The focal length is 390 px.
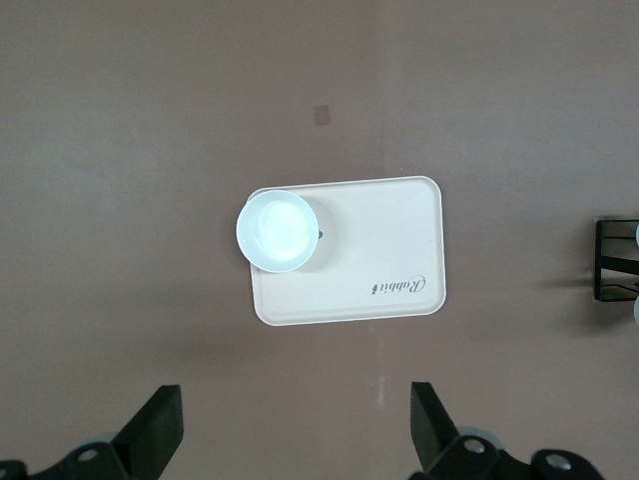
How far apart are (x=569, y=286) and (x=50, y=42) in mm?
898

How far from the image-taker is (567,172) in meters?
0.602

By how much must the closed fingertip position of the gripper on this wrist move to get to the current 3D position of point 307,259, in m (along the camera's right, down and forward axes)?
(-0.012, -0.040, 0.400)

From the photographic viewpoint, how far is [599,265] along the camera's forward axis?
60.9cm

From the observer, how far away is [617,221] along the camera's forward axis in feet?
1.975

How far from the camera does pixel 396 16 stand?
58.2 centimetres

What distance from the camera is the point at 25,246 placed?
61.7cm

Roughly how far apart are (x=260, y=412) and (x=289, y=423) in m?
0.052

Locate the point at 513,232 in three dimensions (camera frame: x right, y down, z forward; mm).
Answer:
(303, -19, 611)

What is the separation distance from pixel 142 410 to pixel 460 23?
0.656m

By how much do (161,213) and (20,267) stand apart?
0.816 ft

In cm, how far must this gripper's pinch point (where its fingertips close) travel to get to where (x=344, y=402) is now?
51.5

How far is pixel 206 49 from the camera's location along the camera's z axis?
58.8 cm

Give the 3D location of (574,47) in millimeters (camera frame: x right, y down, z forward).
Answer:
(384, -300, 585)

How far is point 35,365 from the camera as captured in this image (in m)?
0.634

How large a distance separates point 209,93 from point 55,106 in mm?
242

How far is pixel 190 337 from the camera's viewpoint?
24.76 inches

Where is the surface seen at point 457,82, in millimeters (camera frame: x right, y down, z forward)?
(207, -248, 590)

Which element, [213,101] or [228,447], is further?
[228,447]

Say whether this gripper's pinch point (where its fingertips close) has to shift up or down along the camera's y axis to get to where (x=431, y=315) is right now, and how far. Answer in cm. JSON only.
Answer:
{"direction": "down", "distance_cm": 5.2}

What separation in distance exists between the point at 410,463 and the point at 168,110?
0.695 metres

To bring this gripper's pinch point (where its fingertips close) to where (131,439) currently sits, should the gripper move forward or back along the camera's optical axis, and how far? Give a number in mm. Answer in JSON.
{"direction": "back", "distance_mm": 50}

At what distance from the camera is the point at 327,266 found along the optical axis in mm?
616

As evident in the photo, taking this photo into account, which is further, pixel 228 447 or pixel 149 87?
pixel 228 447

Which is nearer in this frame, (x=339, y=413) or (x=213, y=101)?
(x=213, y=101)
